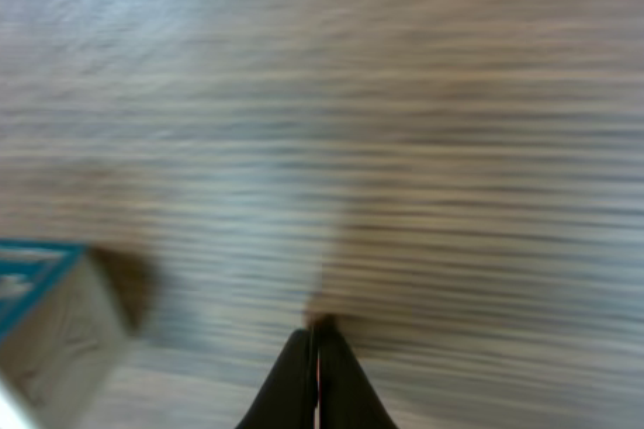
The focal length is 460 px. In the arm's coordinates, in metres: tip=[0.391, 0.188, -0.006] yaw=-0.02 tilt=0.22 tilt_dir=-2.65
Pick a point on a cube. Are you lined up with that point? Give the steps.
Cube: at (2, 331)
Going straight down, the gripper lands at: (318, 344)
Gap right in the picture ≈ -0.051 m
Gap up in the picture ≈ 0.017 m
Picture right, in the arm's axes = (cos(yaw), sin(yaw)) = (cos(-0.02), sin(-0.02)) = (1.000, -0.020)
Picture up, in the arm's axes = (-sin(yaw), cos(yaw)) = (0.020, 1.000)
Move = gap right × picture right + gap up × picture up = -0.051 × (1.000, -0.020) + 0.017 × (0.020, 1.000) = (-0.051, 0.018) m
Target = tip + move = (0.391, 0.188) + (-0.051, 0.018) = (0.340, 0.206) m
Distance to move = √((-0.051)² + 0.018²) = 0.054 m
Lined up (within 0.02 m)? 0.054 ≥ 0.02, so no
